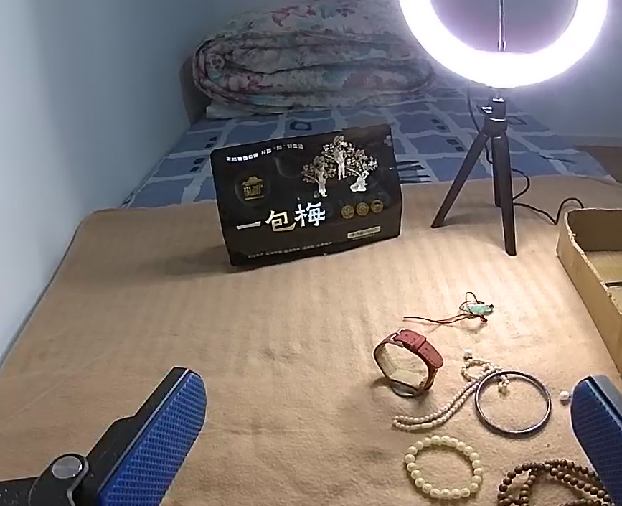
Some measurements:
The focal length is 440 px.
**Question:** From where this photo was taken, how far away is pixel [227, 364]? Report lengths in meters. No need to be exact. Tell me briefly.
**Answer:** 0.43m, roughly.

**Question:** Which is farther out, pixel [417, 97] or pixel [437, 288]? Tell me briefly.
**Answer:** Farther: pixel [417, 97]

**Question:** Is pixel [44, 75] located more distant from the camera compared to pixel [580, 1]? Write 1 for yes and 0 for no.
**Answer:** 1

**Question:** Can you tell how far pixel [379, 227] is from the camera? Report lengths in meters. No need to be exact. Tell me briefly.
**Answer:** Depth: 0.59m.

